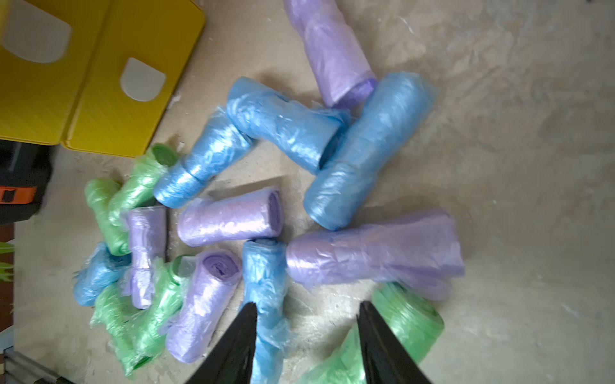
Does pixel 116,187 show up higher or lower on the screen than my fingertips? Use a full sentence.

Pixel 116,187 is higher in the image.

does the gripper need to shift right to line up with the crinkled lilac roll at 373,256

Yes

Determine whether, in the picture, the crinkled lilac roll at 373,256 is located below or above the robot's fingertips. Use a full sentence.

The crinkled lilac roll at 373,256 appears above the robot's fingertips in the picture.

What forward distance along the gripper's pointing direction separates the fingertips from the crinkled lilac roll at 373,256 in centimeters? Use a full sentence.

Along the tool axis, the crinkled lilac roll at 373,256 sits beyond the tool tip by 4.1 centimetres.

